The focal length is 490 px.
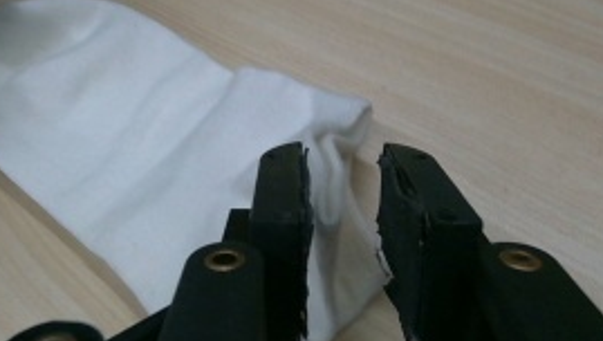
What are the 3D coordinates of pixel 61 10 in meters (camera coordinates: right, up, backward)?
(-0.099, 0.067, -0.198)

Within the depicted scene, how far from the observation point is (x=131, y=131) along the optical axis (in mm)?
176

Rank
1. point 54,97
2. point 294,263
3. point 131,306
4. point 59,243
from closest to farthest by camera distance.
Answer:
point 294,263 → point 131,306 → point 59,243 → point 54,97

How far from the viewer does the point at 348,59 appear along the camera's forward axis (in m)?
0.184

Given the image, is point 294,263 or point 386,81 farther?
point 386,81

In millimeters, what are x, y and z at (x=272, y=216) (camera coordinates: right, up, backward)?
(-4, -7, -72)

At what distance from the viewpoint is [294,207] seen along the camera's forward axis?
7.4 centimetres

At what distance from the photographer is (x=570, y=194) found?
14.6 cm

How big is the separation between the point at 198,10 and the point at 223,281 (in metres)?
0.173

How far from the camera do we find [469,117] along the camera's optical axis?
0.164 metres

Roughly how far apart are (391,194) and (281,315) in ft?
0.099

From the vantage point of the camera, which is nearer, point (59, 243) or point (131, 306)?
point (131, 306)

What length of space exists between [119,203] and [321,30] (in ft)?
0.331

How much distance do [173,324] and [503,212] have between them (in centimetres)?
11.7

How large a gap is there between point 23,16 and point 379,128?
153 millimetres

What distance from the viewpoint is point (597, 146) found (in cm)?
15.2

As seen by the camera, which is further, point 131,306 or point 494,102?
point 494,102

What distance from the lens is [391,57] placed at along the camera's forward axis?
0.595 ft

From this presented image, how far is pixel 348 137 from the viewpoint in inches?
5.72

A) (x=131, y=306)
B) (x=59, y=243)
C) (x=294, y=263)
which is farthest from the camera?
(x=59, y=243)

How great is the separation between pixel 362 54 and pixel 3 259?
14.6 cm

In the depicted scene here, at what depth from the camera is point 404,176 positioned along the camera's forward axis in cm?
8.7

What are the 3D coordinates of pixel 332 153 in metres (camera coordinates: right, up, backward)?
(0.008, 0.005, -0.128)
